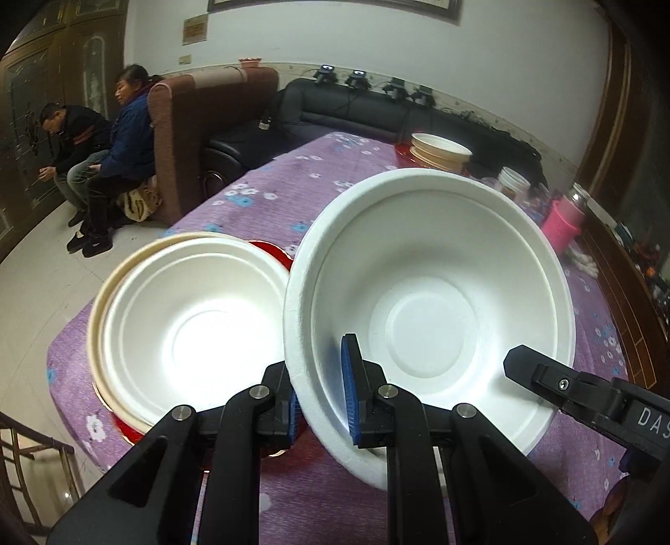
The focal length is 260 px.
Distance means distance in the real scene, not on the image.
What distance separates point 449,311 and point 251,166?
1.311 metres

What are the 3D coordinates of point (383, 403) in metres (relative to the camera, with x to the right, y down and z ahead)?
(0.019, 0.040, 0.072)

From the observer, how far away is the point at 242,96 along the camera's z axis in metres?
1.231

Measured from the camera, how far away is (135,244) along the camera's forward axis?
129.9 cm

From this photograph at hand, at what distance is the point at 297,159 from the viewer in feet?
1.630

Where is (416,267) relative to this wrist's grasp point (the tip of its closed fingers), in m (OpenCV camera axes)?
(0.057, -0.040, 0.018)

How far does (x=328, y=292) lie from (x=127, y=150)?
147.2 cm

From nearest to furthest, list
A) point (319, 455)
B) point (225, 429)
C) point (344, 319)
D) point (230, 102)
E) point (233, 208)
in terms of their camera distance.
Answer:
1. point (225, 429)
2. point (344, 319)
3. point (319, 455)
4. point (233, 208)
5. point (230, 102)

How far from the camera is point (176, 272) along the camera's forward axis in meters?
0.166

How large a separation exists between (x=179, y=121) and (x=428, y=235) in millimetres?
1321

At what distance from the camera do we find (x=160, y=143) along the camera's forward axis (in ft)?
3.303

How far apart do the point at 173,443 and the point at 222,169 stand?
55.10 inches

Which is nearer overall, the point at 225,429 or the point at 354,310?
the point at 225,429

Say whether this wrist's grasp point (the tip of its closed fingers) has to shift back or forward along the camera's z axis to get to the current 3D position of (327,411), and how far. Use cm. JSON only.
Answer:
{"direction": "back", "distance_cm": 5.0}

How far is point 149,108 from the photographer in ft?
2.862

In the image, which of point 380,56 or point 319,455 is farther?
point 380,56

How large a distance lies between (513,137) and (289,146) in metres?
1.511

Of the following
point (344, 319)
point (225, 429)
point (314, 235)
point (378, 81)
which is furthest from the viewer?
point (378, 81)

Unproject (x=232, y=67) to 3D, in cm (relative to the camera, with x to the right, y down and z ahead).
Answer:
(-53.6, -124.2, 110.8)

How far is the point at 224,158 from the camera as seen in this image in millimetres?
1176

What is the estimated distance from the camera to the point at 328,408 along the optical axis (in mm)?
84

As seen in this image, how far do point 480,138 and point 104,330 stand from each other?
69.24 inches

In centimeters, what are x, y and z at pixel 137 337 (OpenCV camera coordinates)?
(-12.4, 4.2, 13.8)

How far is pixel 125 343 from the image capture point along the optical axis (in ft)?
0.421

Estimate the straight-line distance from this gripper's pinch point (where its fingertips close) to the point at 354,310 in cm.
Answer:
2.4

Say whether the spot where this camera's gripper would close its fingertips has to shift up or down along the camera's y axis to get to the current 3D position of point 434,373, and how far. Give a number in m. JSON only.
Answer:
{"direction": "down", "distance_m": 0.022}

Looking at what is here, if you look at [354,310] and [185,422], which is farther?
[354,310]
